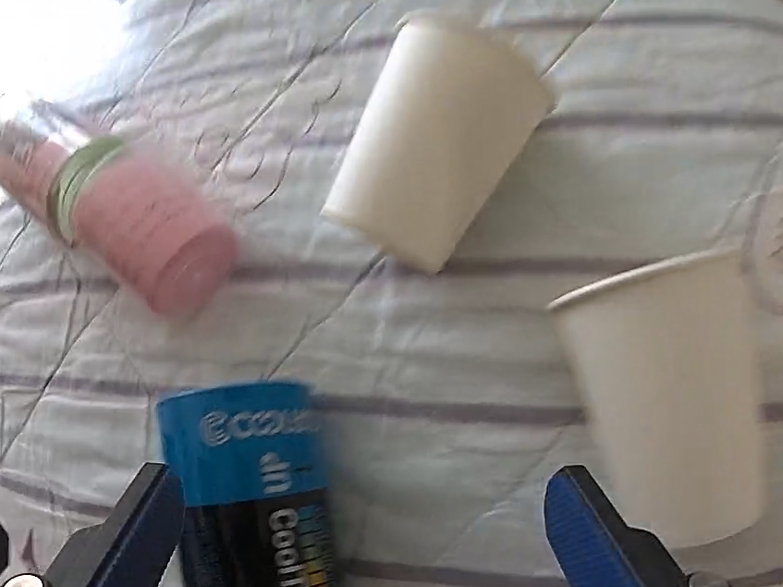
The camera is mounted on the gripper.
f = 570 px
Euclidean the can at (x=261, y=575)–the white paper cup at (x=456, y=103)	18cm
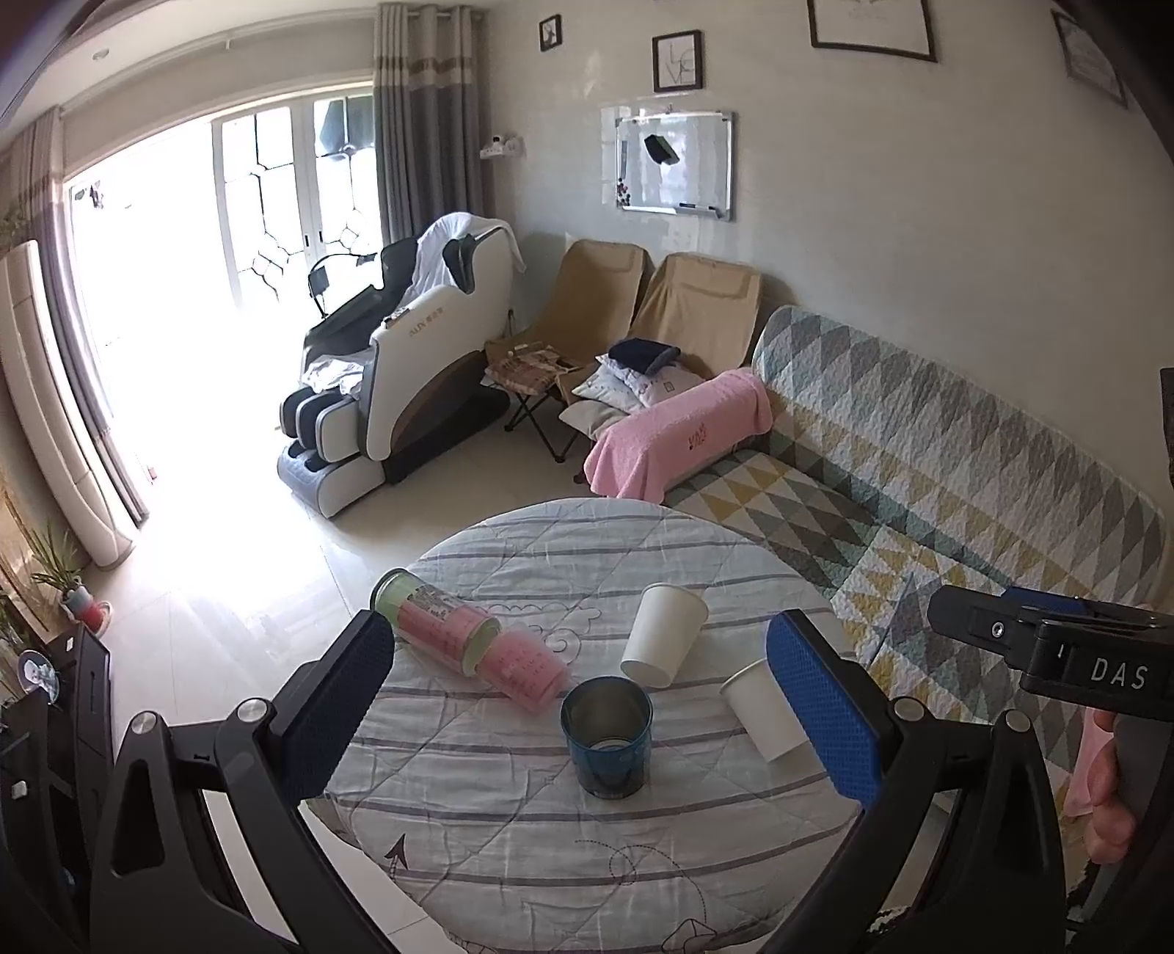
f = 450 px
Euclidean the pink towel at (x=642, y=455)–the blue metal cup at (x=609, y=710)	78cm
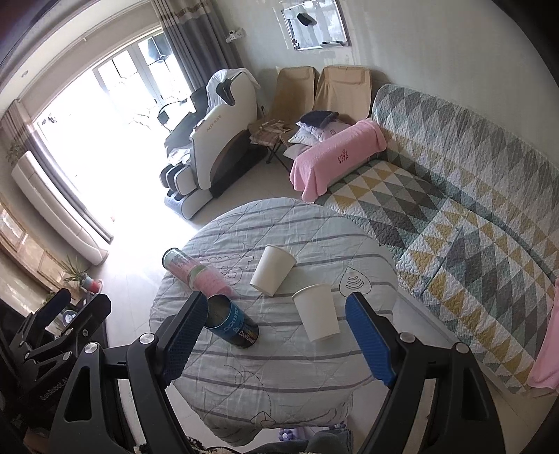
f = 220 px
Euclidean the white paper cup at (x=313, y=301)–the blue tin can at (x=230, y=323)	14cm
